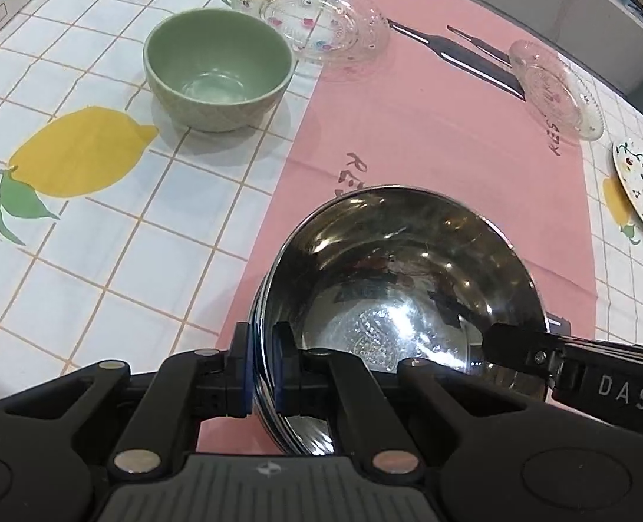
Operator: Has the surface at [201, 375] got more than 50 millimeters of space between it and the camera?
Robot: yes
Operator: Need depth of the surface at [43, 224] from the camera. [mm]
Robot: 228 millimeters
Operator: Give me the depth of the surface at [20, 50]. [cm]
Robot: 26.6 centimeters
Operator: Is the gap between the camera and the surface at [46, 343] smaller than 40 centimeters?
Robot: yes
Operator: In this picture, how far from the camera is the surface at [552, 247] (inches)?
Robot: 13.6 inches
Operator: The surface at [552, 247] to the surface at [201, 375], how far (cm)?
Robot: 33.7 centimeters
